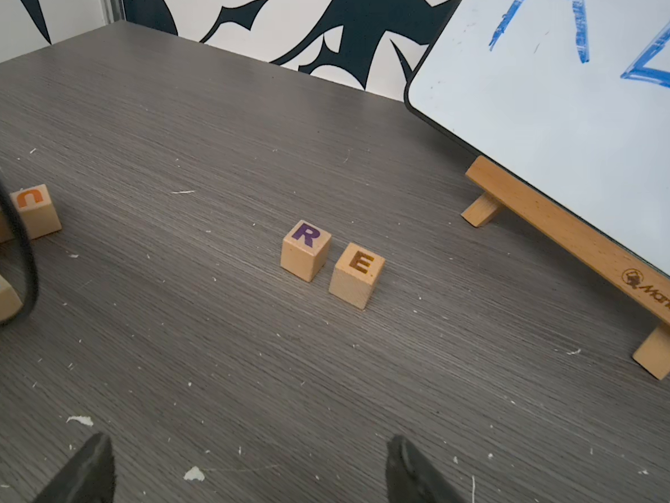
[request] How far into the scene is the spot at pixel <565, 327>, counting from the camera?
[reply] Around 32.1 centimetres.
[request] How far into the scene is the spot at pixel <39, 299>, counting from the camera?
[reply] Around 24.9 centimetres.
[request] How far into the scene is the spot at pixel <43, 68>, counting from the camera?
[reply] Around 51.1 centimetres.
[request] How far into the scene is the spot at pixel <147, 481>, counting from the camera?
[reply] Around 19.3 centimetres.
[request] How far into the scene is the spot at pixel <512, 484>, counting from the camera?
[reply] Around 23.5 centimetres.
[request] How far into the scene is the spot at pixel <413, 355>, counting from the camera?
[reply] Around 27.8 centimetres.
